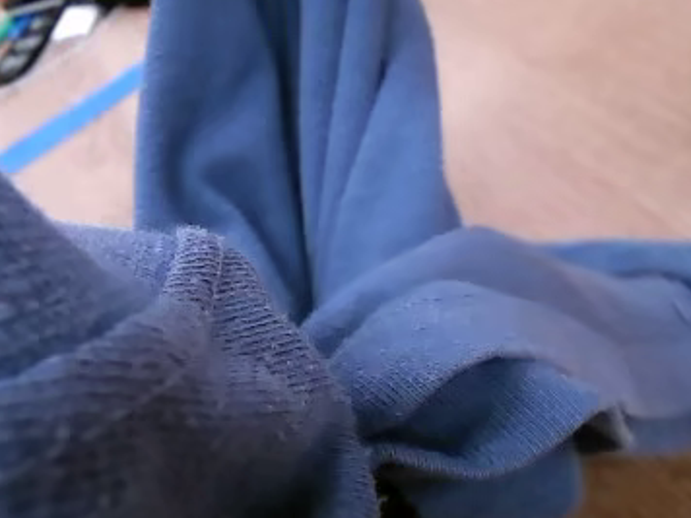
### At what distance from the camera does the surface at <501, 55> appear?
46.8 centimetres

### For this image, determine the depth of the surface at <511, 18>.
48.5 centimetres

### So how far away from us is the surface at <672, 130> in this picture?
38.1 centimetres

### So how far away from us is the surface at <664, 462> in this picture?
28.6 centimetres

